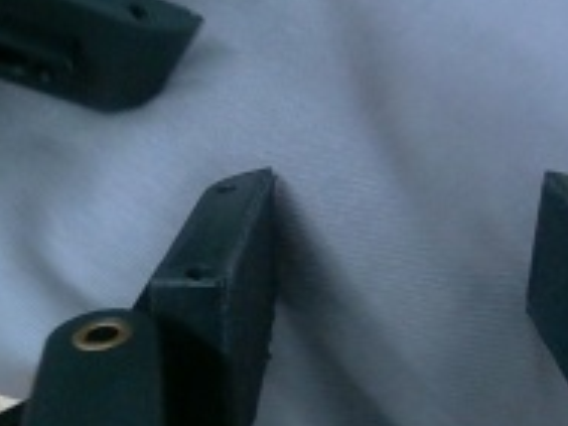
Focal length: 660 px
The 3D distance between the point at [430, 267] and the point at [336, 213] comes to 1.9 centimeters.
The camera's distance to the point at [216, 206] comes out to 9.2 centimeters.
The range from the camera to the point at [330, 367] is 11.0 centimeters.
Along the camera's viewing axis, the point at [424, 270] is 11.2 centimeters out.
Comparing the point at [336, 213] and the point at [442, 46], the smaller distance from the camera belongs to the point at [336, 213].
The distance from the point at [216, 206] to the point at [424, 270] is 4.0 centimeters.
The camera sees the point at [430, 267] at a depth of 11.3 centimeters.
